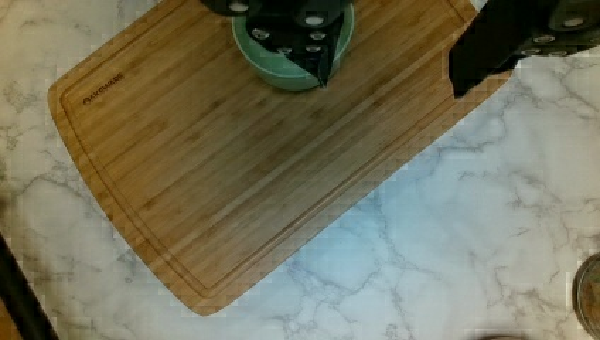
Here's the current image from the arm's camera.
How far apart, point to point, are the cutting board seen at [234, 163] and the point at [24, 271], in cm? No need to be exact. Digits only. 24
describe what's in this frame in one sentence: A wooden cutting board lies on a white marble-look surface with a green bowl on it, partly hidden by the black gripper at the top of the view.
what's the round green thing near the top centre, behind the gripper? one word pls Bowl
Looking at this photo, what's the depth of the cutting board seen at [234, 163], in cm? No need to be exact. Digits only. 43
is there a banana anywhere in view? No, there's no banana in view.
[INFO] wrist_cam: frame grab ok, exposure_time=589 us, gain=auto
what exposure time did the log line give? The logged exposure time is 589 us.
